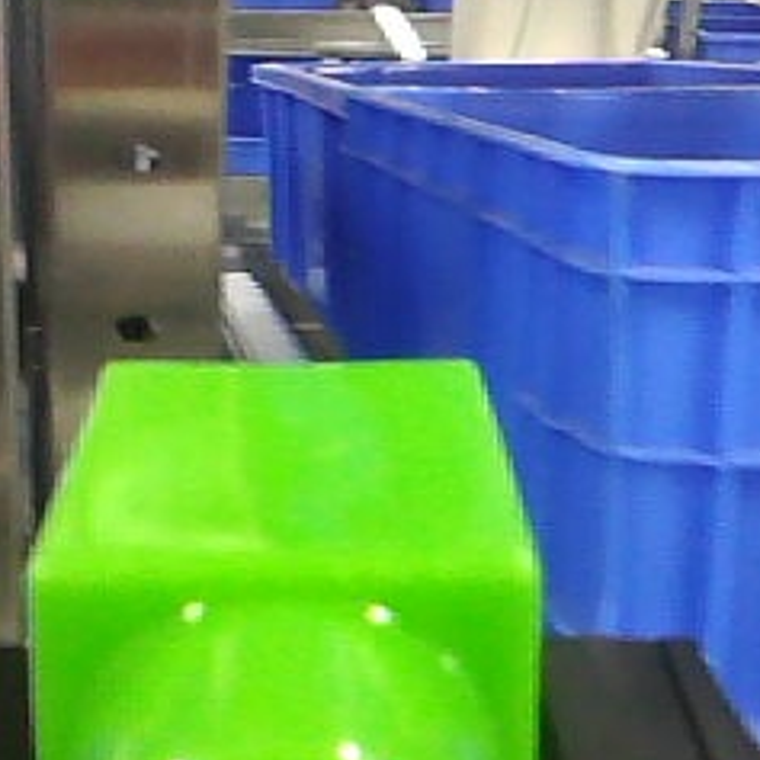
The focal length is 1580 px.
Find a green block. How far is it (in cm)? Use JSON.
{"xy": [287, 582], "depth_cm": 9.0}
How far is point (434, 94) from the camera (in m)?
0.818
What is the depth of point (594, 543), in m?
0.444
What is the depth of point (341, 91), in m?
0.735
